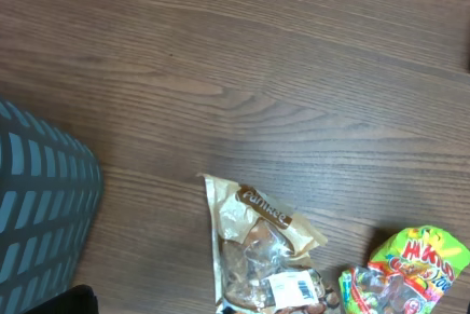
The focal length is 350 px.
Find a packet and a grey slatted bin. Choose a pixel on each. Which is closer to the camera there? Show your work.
Packet: at (391, 290), depth ≈ 40.1 cm
Grey slatted bin: at (18, 186), depth ≈ 21.6 cm
Compare the depths: 21.6 < 40.1
Closer: grey slatted bin
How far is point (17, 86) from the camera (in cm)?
40.4
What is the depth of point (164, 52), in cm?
42.0
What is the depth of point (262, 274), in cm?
39.1
